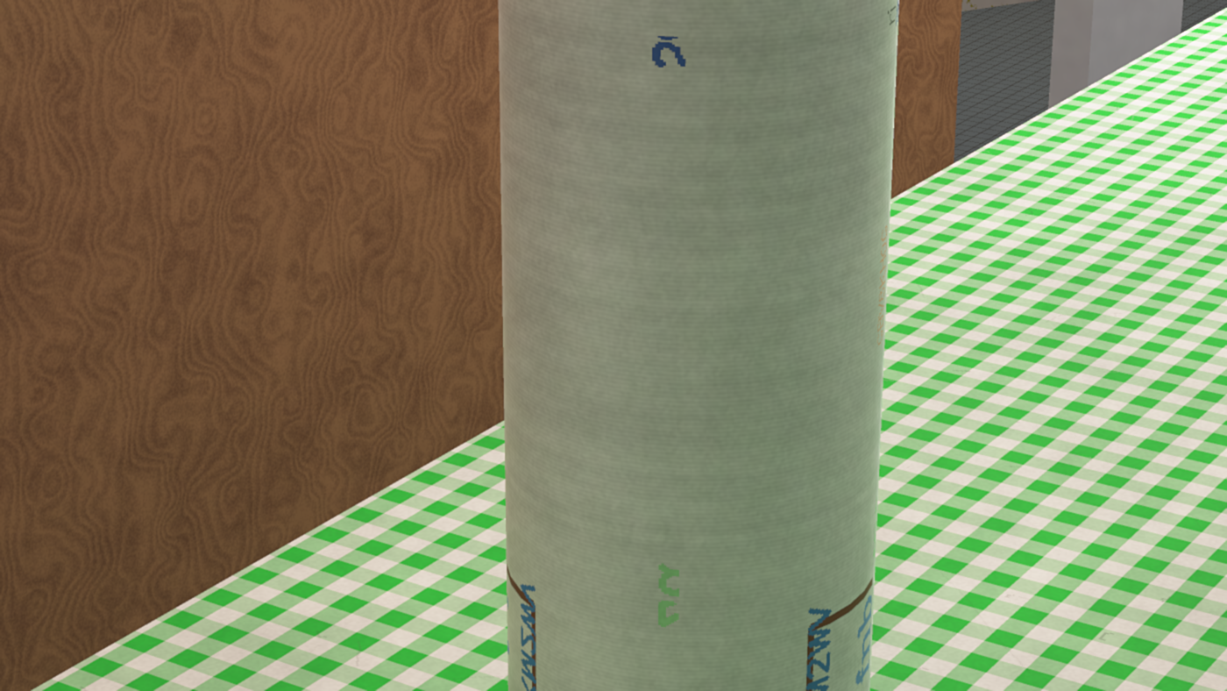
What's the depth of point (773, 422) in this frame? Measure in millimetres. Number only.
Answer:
347
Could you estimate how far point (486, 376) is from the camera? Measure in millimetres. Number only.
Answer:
913
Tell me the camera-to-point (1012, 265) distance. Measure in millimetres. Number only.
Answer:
602
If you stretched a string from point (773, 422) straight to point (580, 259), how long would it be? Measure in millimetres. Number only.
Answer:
33
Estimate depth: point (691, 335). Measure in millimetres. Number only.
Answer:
340
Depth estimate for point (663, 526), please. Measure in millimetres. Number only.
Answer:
351
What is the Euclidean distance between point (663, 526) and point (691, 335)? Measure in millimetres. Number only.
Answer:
28
